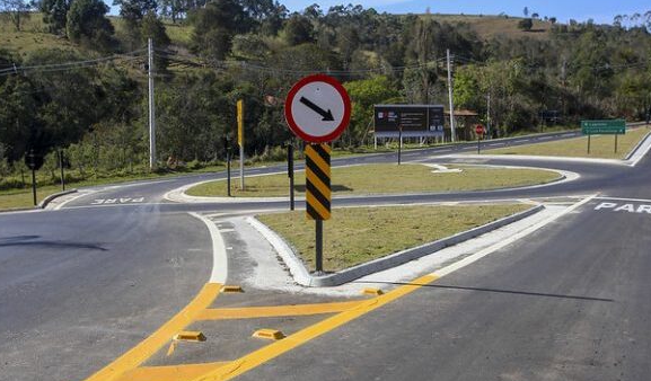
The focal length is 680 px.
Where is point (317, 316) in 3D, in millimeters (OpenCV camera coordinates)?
(-77, 1233, 6657)

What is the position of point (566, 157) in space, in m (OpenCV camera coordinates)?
(15.24, -2.10, 43.06)

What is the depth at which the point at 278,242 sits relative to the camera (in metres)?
11.1

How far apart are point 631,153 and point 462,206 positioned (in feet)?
93.9

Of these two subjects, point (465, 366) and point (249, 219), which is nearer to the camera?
point (465, 366)

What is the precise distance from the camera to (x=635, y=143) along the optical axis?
48570 millimetres

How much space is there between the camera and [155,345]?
18.9 ft

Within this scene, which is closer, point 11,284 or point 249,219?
point 11,284

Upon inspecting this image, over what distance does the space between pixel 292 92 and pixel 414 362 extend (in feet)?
12.3

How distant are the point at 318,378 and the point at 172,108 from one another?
53.6 metres

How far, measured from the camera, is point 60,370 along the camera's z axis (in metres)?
5.15

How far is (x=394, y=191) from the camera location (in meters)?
26.4

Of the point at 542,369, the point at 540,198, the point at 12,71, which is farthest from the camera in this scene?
the point at 12,71

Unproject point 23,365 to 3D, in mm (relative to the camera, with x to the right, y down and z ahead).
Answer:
(-2340, 1358, 5263)

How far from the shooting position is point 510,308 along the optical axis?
7054 mm

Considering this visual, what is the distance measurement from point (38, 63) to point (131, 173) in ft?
105

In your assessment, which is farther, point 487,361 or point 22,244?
point 22,244

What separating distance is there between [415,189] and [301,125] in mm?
18982

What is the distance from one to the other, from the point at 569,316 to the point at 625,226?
8736 mm

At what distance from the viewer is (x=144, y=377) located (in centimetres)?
498

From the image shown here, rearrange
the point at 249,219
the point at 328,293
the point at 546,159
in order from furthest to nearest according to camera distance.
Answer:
the point at 546,159
the point at 249,219
the point at 328,293

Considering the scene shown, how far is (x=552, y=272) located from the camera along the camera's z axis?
29.9 feet

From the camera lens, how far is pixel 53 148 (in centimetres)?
6076
